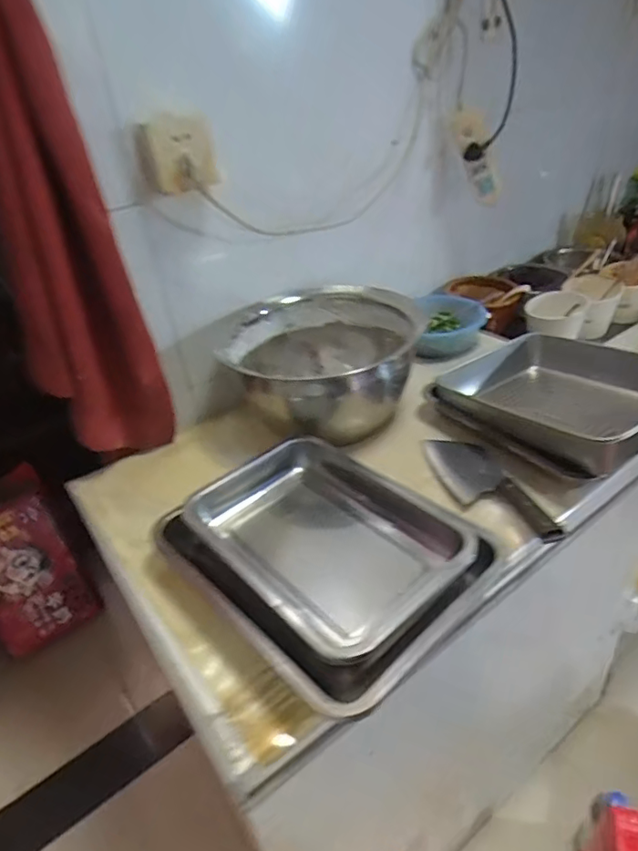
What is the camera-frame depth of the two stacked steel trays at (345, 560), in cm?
63.3
